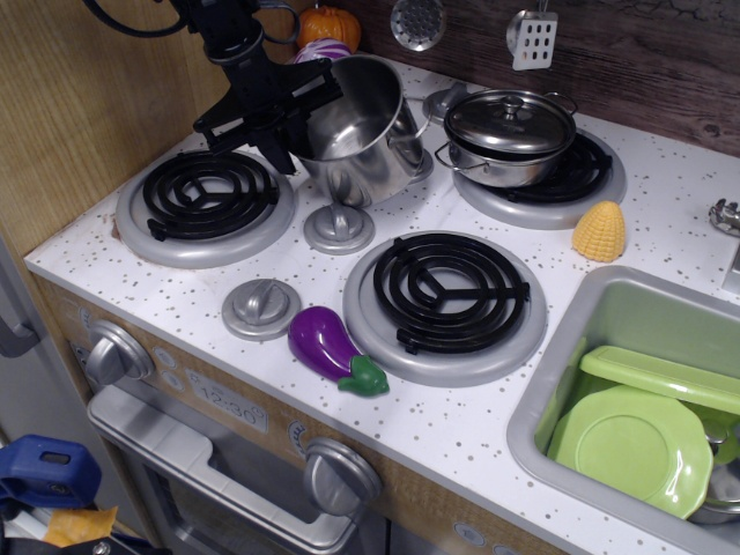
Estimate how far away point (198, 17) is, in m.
0.412
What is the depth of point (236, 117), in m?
0.469
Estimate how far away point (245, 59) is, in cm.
43.0
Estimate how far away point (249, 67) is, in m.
0.444
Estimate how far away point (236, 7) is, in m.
0.412
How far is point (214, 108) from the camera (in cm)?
47.9
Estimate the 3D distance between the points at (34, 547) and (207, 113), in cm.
30.4
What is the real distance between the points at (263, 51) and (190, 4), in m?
0.052
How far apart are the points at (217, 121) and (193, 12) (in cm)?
7.9
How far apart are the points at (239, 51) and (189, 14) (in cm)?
3.7
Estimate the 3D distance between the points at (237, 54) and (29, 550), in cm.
29.3
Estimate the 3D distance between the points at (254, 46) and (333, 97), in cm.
7.8
